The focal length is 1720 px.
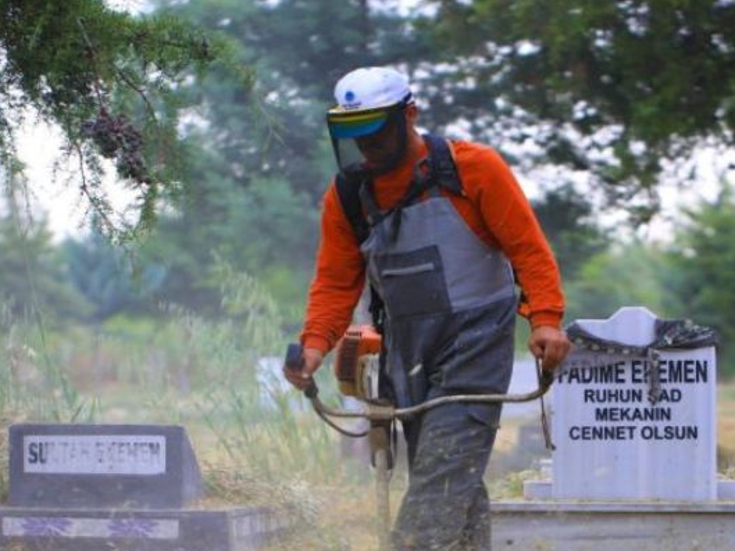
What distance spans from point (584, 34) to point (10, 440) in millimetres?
8493

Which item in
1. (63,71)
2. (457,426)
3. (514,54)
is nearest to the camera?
(457,426)

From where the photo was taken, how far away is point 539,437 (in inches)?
670

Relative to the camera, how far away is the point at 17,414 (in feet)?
30.6

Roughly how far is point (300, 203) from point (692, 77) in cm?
567

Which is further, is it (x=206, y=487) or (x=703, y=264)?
(x=703, y=264)

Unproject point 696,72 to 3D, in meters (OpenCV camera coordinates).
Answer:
(2.87, -1.77, 15.10)

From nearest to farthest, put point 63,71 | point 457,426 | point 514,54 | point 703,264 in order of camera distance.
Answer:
point 457,426 < point 63,71 < point 514,54 < point 703,264

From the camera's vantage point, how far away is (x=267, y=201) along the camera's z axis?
19180 mm

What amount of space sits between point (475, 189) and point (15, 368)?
4.43m

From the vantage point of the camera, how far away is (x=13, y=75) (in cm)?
775

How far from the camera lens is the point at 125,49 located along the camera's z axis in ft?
25.5

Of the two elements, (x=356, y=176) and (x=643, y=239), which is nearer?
(x=356, y=176)

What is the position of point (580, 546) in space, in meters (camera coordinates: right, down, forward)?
(0.95, 1.21, 7.65)

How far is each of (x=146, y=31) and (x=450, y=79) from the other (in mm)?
10551

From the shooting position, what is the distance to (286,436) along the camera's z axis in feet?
34.2

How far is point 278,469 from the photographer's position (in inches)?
395

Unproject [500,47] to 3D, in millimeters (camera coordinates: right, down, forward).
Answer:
(1330, -2273, 17227)

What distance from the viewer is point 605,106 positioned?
1632 centimetres

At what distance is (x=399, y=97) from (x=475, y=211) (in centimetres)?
50

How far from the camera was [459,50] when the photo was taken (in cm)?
1728

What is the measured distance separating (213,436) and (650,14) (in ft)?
20.1

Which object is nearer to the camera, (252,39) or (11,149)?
(11,149)
